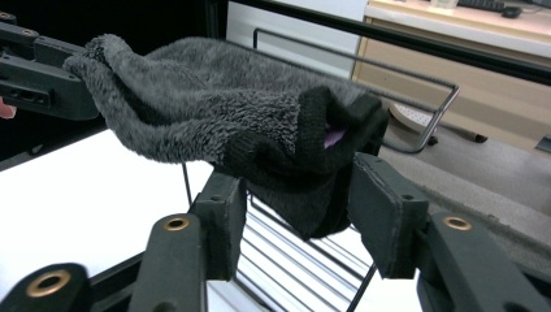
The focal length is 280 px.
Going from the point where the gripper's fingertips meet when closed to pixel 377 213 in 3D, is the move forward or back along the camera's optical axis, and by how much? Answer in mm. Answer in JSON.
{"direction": "back", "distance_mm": 32}

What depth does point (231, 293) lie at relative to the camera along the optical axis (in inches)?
13.25

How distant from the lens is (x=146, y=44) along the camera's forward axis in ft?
4.623

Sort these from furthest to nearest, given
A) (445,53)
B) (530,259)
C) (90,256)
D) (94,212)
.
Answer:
1. (530,259)
2. (445,53)
3. (94,212)
4. (90,256)

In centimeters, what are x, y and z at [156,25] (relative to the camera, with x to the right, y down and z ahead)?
(-59.3, -65.3, 140.6)

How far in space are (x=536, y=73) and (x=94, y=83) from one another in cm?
101.6

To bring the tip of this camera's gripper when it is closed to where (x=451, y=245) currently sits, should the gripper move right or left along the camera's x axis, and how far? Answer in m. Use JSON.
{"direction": "right", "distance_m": 0.028}

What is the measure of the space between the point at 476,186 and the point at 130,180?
62.10 inches

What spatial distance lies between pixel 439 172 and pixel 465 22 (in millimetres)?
749

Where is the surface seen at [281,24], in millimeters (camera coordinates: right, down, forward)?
(35, -719, 1537)

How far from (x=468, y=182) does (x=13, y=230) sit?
5.604 feet

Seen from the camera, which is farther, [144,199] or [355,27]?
[355,27]

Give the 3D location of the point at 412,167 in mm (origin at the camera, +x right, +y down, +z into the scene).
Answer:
(736, 61, 1505)

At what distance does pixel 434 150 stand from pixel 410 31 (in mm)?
772

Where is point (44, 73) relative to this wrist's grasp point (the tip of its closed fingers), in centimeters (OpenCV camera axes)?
(-12.1, -4.7, 2.5)

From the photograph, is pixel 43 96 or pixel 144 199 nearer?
pixel 43 96

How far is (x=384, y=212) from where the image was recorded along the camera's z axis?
76 mm

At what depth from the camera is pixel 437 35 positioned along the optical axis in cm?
109.6

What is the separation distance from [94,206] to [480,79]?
4.439ft

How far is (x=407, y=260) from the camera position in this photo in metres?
0.074

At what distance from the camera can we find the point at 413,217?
0.231 feet

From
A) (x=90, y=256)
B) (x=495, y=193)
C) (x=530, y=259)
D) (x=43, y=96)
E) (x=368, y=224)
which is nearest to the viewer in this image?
(x=368, y=224)

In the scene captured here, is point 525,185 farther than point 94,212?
Yes

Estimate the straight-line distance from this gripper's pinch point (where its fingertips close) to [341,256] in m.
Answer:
0.312

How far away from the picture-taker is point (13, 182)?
445mm

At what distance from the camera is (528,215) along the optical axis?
128.7cm

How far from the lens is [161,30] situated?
1.439m
